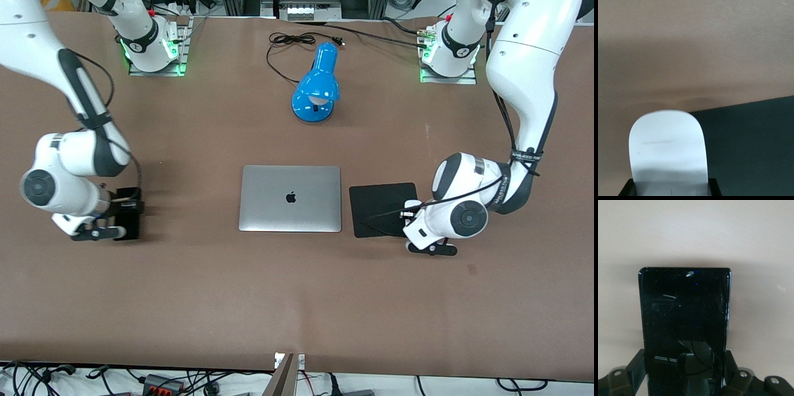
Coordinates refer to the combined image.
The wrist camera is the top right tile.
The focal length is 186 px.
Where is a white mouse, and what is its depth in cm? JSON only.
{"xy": [669, 163], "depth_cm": 14.6}
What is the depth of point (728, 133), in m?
0.192
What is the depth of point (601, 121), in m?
0.186
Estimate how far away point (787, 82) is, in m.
0.172
